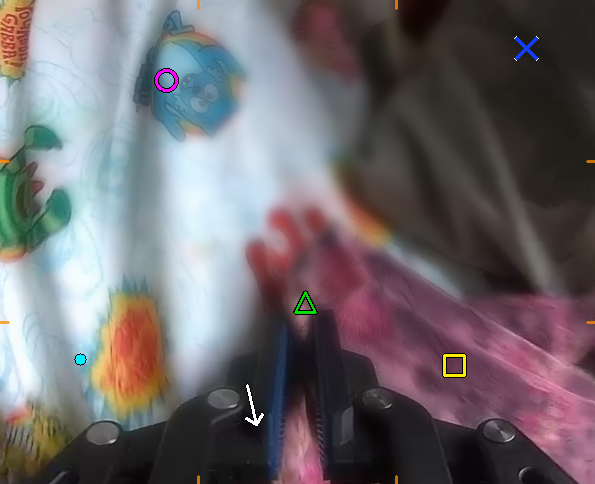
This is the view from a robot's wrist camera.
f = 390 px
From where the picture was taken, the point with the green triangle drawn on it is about 12.4 centimeters away.
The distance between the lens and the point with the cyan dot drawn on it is 9.8 centimeters.
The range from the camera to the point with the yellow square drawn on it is 12.8 centimeters.
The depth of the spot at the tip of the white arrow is 7.5 centimeters.
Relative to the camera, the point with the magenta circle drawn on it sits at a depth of 11.8 centimeters.
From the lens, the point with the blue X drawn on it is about 14.2 centimeters away.
